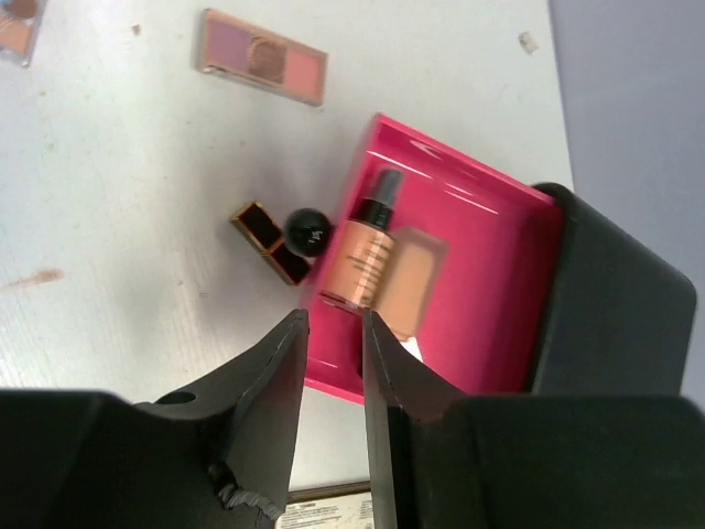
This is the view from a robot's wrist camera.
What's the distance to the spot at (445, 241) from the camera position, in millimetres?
approx. 279 millimetres
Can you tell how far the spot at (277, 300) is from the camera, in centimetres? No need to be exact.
approx. 37 centimetres
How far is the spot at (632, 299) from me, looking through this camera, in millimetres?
approx. 314 millimetres
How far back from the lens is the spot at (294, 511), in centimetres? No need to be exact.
approx. 37 centimetres
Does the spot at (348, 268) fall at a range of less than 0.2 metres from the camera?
no
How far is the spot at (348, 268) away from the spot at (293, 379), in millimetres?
approx. 142 millimetres
